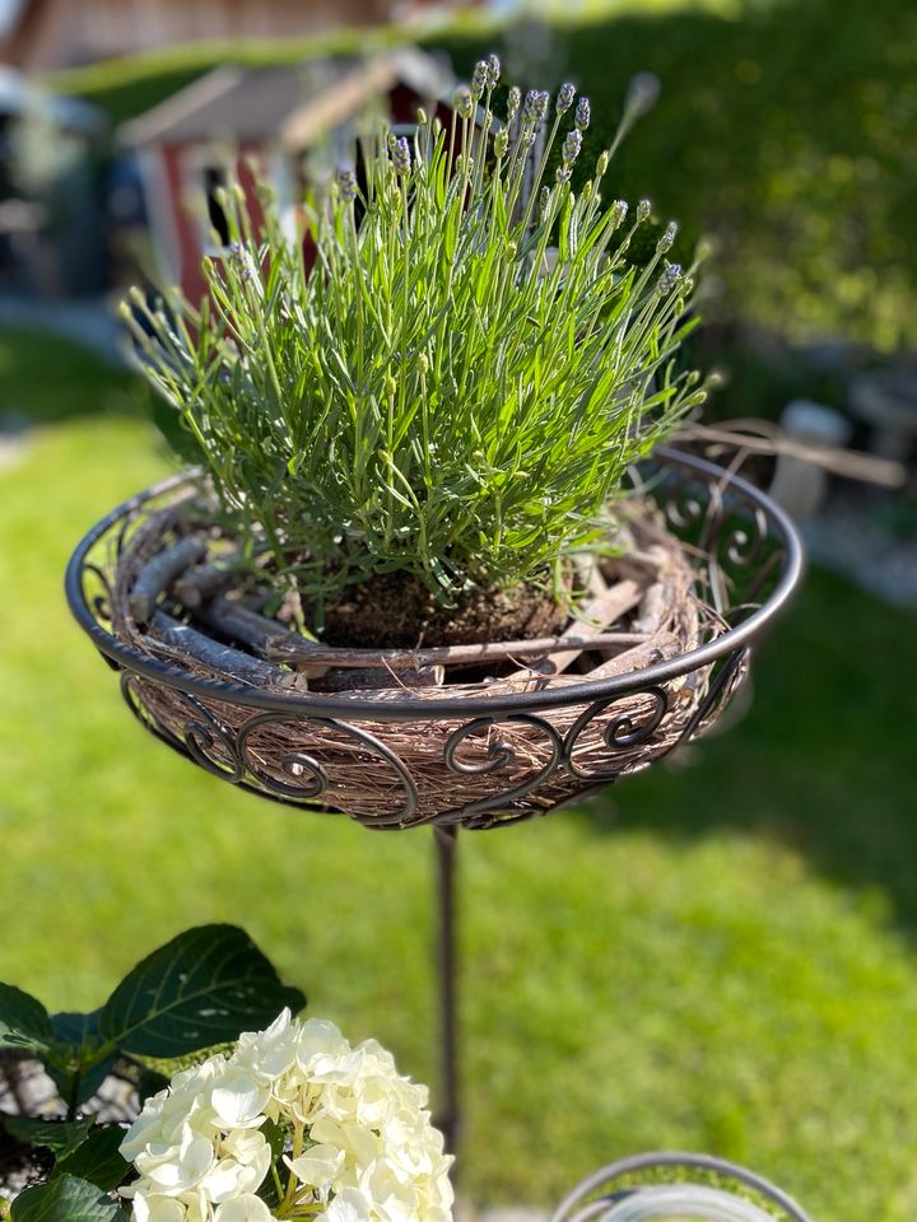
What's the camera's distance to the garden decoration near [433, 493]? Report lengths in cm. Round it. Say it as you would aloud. Seventy-seven centimetres
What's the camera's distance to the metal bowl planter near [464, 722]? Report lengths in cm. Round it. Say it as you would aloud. Seventy-six centimetres
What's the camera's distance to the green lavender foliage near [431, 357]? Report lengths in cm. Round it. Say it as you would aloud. Seventy-six centimetres
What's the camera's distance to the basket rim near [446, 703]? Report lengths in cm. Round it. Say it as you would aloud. Seventy-one centimetres
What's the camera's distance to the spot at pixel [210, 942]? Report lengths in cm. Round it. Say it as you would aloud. Eighty-seven centimetres
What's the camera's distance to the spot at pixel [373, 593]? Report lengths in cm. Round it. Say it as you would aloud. Eighty-six centimetres
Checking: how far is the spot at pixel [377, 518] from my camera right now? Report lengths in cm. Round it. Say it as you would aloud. Eighty centimetres
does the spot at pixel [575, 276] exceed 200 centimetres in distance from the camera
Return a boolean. False
